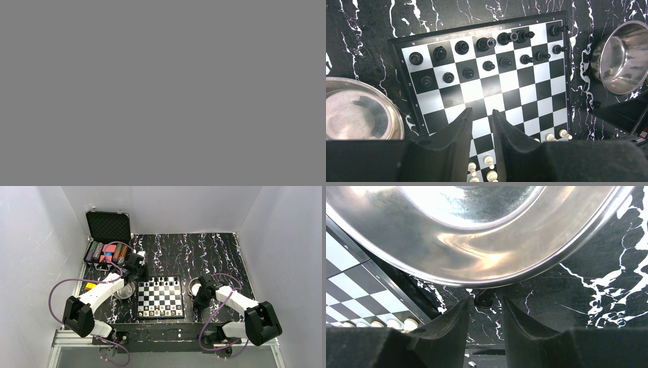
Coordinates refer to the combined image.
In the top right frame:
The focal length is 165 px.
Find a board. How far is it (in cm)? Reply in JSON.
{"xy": [504, 83], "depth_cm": 26.8}
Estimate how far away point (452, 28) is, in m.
0.229
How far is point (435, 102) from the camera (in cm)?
24.2
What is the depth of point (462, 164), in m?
0.096
